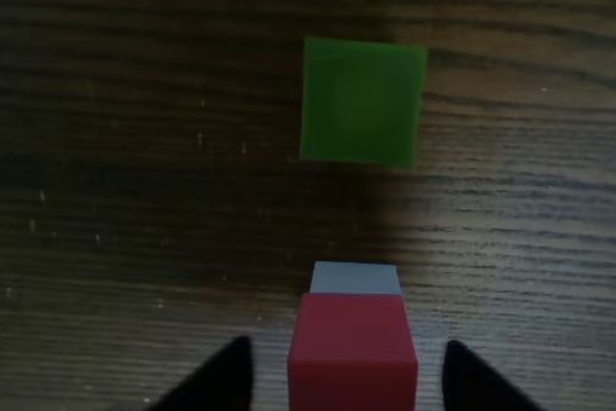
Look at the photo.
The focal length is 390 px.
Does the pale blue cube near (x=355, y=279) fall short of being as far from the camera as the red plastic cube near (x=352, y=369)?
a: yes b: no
b
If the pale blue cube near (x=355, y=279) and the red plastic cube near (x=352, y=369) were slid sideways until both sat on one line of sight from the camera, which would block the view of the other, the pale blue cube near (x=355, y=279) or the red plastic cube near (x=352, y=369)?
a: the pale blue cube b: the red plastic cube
b
